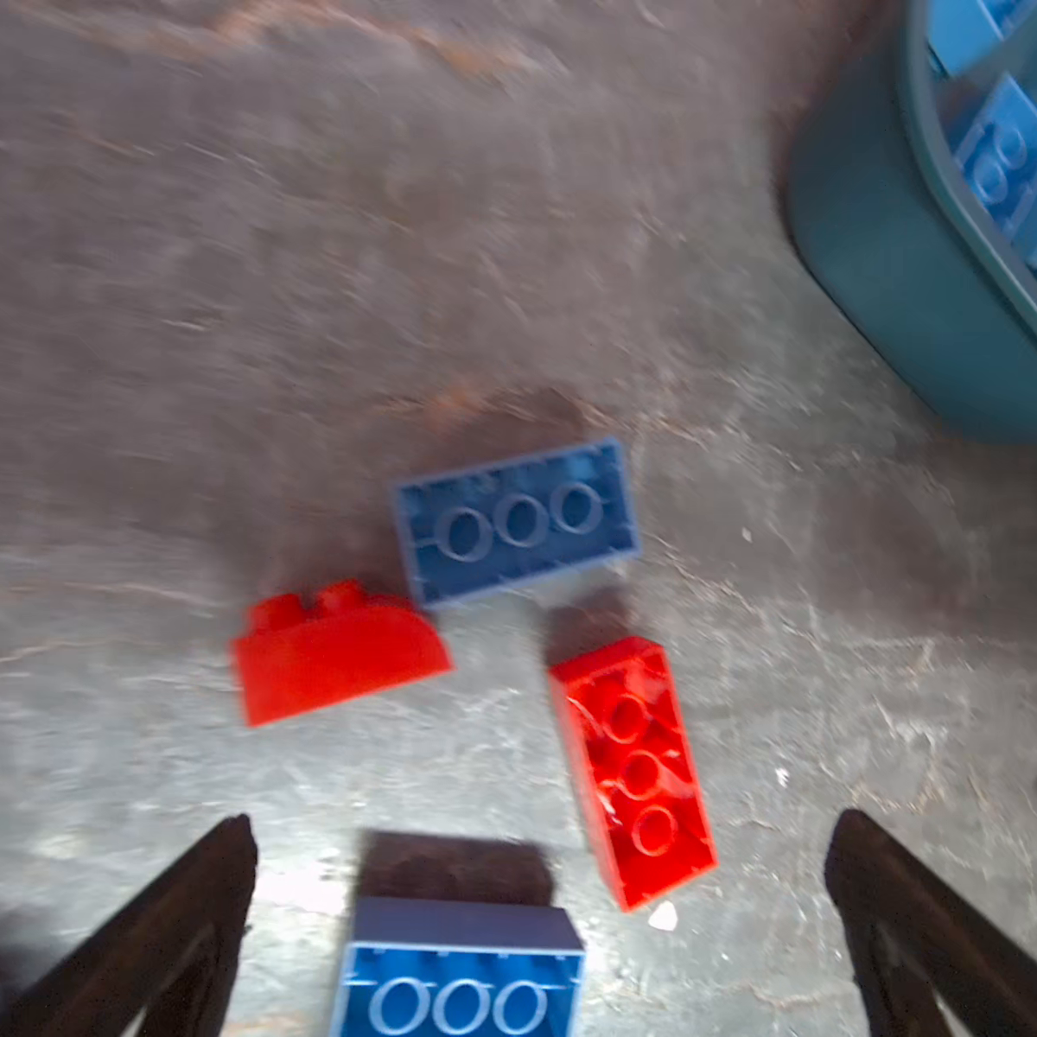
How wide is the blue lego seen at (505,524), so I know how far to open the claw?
~3.1 cm

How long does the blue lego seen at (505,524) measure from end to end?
~6.4 cm

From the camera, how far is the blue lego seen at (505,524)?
~15.8 cm

